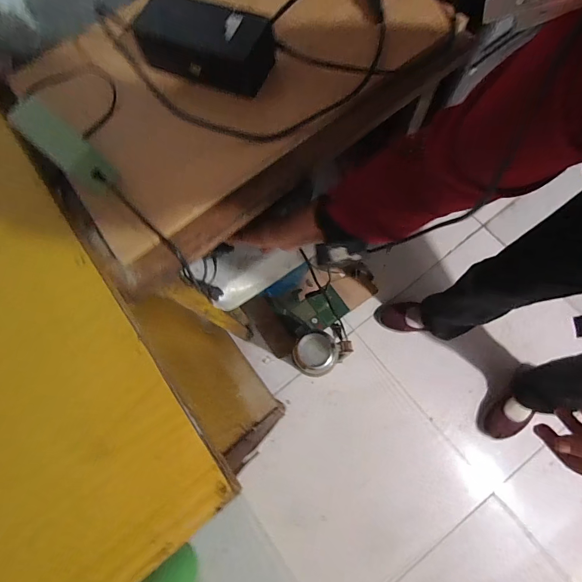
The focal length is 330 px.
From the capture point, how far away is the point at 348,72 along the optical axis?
0.42 metres

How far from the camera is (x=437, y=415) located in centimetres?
105.4

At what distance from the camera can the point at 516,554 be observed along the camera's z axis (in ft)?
3.17

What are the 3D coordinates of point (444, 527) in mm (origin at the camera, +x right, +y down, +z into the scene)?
(458, 709, 1007)

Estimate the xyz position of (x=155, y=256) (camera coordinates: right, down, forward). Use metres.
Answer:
(-0.171, -0.043, 0.403)

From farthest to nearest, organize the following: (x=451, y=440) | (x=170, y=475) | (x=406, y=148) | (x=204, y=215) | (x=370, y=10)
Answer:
(x=451, y=440) → (x=370, y=10) → (x=204, y=215) → (x=406, y=148) → (x=170, y=475)

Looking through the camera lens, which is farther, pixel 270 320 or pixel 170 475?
pixel 270 320

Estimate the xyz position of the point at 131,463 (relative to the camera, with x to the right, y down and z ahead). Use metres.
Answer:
(-0.148, 0.159, 0.299)

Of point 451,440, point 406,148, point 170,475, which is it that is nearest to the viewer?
point 170,475

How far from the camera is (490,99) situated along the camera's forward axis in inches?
10.44

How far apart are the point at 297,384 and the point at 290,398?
53 mm

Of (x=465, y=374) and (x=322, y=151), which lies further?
(x=465, y=374)

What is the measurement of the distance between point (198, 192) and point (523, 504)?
1.25m

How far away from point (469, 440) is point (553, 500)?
0.26m

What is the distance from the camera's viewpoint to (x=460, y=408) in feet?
3.45

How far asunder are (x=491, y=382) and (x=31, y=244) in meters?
1.21

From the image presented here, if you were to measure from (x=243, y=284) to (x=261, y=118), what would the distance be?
0.32m

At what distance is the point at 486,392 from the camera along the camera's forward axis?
1.05m

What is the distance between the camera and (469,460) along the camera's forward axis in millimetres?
1030

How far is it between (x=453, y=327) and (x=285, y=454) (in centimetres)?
65.8

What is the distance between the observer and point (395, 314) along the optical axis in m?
1.09

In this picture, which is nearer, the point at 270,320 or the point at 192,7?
the point at 192,7

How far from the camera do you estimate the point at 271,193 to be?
431mm
